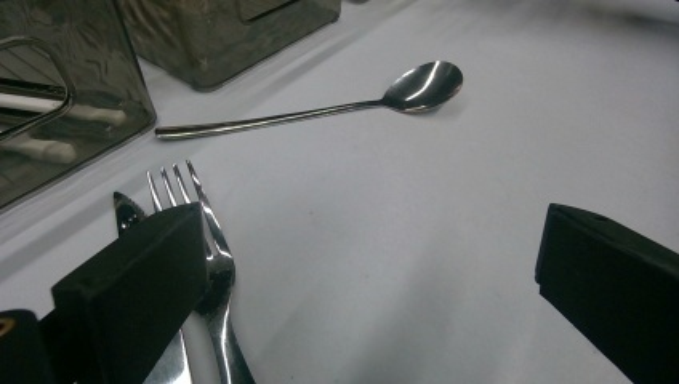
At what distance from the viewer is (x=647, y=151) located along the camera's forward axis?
8.80 inches

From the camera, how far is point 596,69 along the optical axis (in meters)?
0.29

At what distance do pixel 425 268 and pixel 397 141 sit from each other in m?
0.08

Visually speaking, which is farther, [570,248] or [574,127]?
[574,127]

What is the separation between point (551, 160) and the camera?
0.681 feet

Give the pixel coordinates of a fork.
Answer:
(210, 247)

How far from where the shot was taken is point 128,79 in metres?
0.17

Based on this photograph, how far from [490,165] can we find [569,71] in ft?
0.50

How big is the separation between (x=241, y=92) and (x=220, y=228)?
10.1cm

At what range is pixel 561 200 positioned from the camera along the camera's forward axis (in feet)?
0.61

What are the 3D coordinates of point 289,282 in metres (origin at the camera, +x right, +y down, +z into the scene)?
(-0.021, 0.037, 0.142)

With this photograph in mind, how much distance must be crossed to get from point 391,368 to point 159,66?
21.9 centimetres

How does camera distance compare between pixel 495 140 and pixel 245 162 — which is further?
pixel 495 140

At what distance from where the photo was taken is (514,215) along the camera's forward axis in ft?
0.58

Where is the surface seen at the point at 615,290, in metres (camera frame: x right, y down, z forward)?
(0.050, 0.018, 0.063)

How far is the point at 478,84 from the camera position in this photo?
25.3 cm

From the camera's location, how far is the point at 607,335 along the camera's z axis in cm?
6.5

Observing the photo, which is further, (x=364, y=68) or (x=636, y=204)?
(x=364, y=68)
